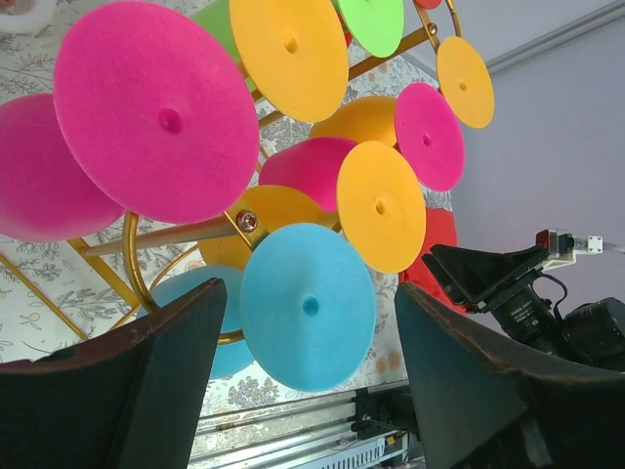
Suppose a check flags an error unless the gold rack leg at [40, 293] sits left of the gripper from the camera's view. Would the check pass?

Yes.

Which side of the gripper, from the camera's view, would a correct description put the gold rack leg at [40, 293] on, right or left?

Left.

